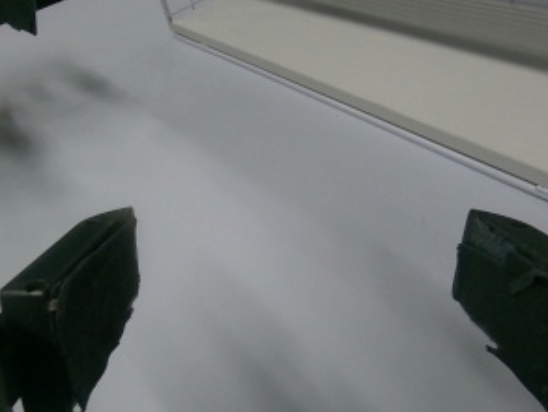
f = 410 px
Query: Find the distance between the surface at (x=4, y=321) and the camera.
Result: ~58 mm
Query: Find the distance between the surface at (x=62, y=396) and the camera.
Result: ~62 mm
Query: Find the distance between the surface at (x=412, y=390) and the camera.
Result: ~147 mm
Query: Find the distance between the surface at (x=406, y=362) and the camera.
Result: ~154 mm
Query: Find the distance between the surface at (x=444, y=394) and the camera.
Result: ~145 mm
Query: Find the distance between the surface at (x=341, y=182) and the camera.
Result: ~224 mm
